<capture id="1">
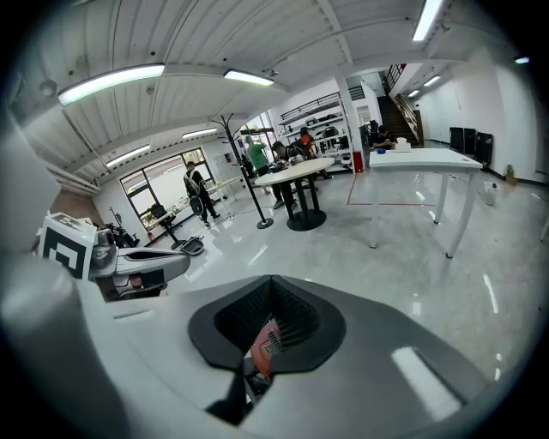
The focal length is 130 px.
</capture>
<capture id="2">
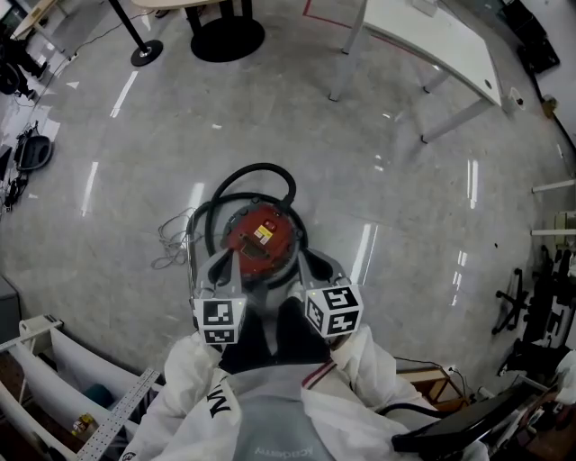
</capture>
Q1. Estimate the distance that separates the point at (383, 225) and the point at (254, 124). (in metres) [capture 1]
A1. 6.64 m

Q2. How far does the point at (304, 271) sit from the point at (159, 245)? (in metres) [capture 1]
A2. 4.26 m

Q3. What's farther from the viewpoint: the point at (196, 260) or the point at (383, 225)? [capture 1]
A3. the point at (196, 260)

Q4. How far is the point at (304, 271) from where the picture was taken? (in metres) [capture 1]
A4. 1.03 m

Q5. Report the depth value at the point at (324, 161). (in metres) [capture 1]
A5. 1.25 m

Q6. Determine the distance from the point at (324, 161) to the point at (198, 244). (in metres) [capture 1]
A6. 2.27 m

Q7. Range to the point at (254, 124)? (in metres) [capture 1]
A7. 5.48 m

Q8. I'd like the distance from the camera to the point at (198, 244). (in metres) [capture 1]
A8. 2.04 m

